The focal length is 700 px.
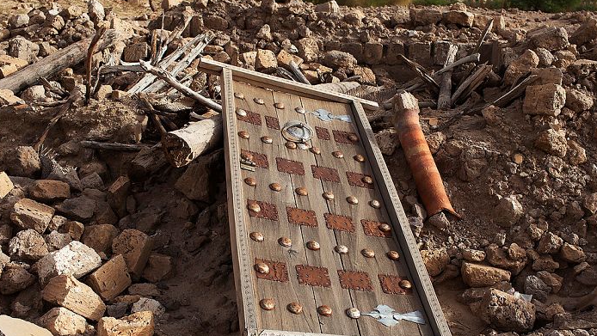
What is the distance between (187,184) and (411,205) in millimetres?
1906

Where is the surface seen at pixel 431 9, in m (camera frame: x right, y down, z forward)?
(1.94, -2.32, 10.23)

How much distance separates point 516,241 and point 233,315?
7.42ft

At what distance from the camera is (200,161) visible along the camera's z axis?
6.14 metres

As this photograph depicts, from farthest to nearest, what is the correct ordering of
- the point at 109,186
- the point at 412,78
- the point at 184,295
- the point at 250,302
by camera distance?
the point at 412,78 > the point at 109,186 > the point at 184,295 > the point at 250,302

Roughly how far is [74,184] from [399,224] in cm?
283

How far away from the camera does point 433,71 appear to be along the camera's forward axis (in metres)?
8.18

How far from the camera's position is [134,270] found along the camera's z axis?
5255mm

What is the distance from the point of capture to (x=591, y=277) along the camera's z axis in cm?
507

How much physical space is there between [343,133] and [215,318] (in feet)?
6.79

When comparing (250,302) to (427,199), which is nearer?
(250,302)

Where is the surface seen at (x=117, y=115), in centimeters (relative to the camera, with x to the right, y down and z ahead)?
(-175, -51, 688)

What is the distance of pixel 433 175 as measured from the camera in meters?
5.84

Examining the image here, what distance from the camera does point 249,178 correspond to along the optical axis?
525cm

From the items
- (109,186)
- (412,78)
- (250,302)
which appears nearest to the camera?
(250,302)

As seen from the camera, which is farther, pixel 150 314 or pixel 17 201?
pixel 17 201

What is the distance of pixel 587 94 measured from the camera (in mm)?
6366

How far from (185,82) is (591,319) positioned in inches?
190

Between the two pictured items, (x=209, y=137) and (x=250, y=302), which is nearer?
(x=250, y=302)

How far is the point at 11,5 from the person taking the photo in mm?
16898

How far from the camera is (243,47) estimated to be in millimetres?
8810

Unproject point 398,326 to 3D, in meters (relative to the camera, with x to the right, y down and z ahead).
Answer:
(0.65, 1.02, 4.54)

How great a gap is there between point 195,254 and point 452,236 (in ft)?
6.70
